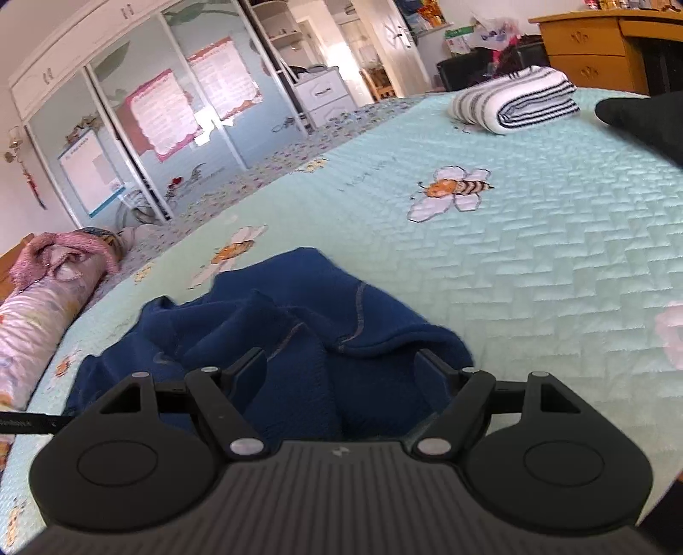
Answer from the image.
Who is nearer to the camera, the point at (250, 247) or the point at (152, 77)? The nearer to the camera, of the point at (250, 247) and the point at (152, 77), is the point at (250, 247).
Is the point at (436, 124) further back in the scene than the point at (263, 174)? No.
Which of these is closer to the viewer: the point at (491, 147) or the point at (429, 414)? Of the point at (429, 414) and the point at (491, 147), the one nearer the lens is the point at (429, 414).
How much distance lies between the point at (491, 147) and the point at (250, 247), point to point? The point at (250, 247) lies at a distance from the point at (491, 147) of about 41.7 cm.
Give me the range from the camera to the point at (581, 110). The z-distance from the camera to the point at (581, 110) is 38.9 cm.
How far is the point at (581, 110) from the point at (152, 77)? Straight-line distance, the point at (581, 110) to the point at (152, 77): 256.8 cm.
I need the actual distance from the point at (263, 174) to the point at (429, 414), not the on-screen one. Going straight from the point at (263, 174) to the point at (429, 414) covers 111.3 cm.
